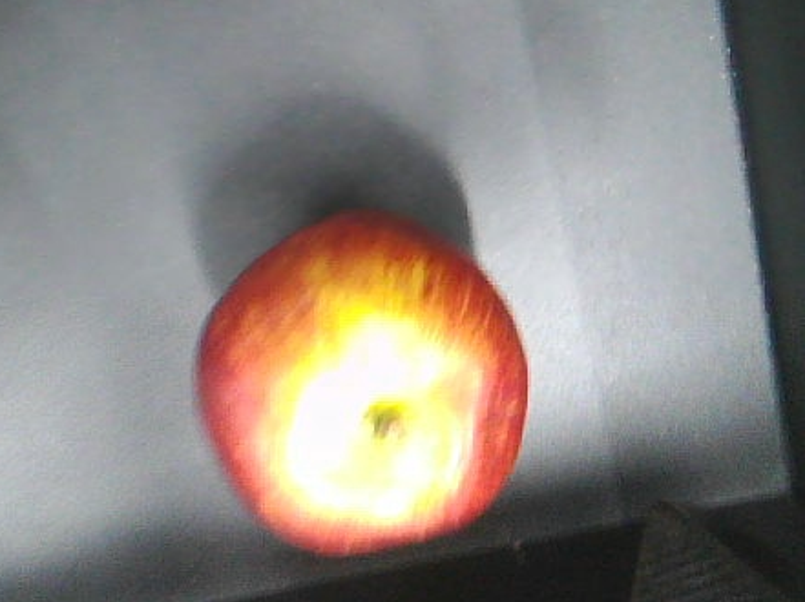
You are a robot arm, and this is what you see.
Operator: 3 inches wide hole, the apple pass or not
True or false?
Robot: true
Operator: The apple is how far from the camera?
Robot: 6.8 inches
